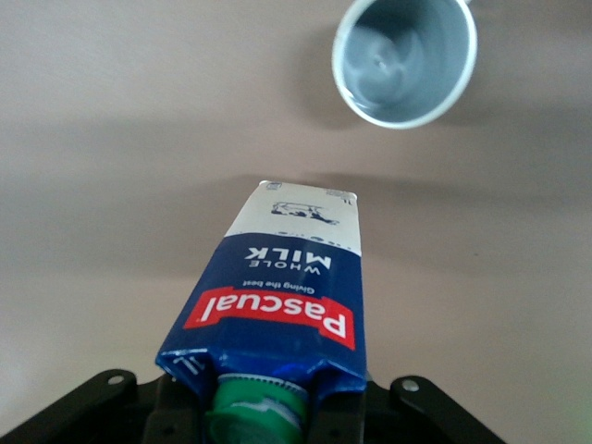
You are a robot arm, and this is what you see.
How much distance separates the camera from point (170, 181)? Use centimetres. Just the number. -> 34.5
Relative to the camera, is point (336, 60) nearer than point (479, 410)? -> Yes
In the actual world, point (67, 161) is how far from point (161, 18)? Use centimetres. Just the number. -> 16.3
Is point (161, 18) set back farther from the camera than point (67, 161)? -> No
